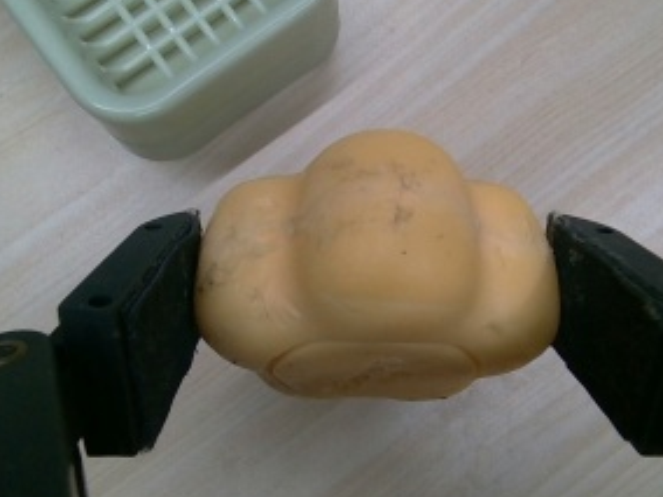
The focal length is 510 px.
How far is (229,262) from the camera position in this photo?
0.08 meters

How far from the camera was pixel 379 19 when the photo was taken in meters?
0.17

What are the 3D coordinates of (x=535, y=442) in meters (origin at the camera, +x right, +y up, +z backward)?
(0.065, -0.062, -0.160)

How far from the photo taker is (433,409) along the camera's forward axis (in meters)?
0.16

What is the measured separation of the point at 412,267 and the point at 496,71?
12.8 cm

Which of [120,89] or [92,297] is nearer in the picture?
[92,297]

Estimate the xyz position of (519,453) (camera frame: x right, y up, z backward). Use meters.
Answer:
(0.060, -0.065, -0.159)

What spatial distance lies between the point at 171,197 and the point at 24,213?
0.05m

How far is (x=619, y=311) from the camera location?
77 mm

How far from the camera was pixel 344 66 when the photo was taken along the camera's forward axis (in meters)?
0.17

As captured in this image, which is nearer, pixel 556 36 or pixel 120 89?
pixel 120 89

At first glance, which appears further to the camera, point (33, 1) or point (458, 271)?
point (33, 1)

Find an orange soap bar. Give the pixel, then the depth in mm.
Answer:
(377,274), 70 mm

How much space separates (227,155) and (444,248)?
113 millimetres

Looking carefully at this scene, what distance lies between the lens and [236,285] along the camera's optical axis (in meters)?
0.08

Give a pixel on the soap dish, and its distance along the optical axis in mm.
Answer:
[171,45], 149 mm

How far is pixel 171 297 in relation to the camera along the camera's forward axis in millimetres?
80

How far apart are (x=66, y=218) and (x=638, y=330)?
162mm

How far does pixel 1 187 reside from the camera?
167 mm
